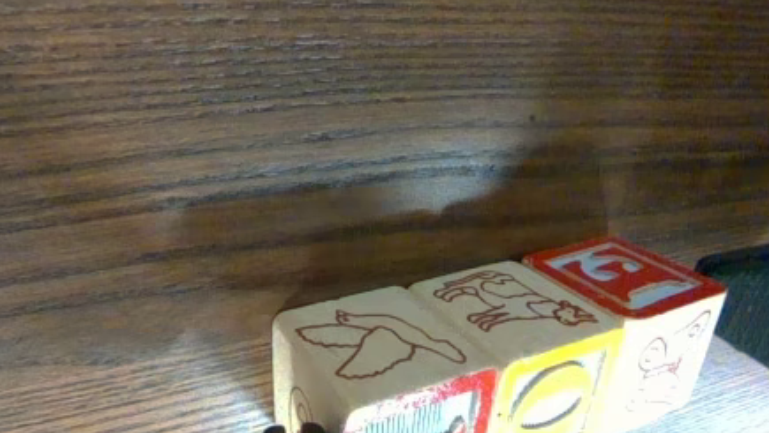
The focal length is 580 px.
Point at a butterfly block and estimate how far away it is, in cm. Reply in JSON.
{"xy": [663, 301], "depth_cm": 11.7}
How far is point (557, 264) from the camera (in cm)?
13.0
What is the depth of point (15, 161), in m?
0.083
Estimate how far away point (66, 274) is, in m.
0.093
